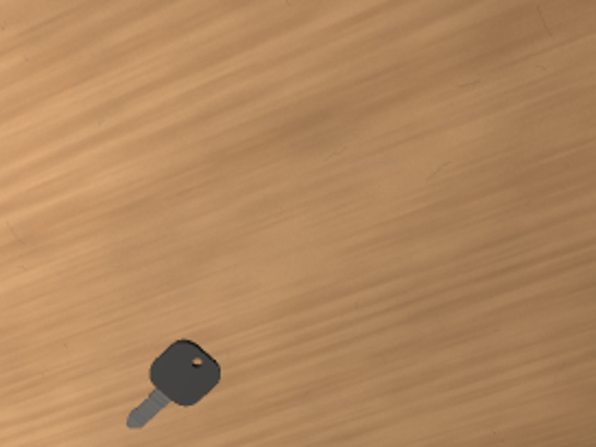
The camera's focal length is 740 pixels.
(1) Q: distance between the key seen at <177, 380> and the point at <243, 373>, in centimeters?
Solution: Looks like 2.5 cm.
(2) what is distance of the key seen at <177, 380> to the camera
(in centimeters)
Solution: Looks like 26.8 cm.
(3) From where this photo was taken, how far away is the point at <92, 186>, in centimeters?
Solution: It's roughly 24.8 cm from the lens.
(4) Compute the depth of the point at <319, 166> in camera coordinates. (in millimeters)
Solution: 253 mm or so.
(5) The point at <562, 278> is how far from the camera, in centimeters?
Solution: I'd say 27.2 cm.
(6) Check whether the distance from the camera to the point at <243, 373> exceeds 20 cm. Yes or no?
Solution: yes
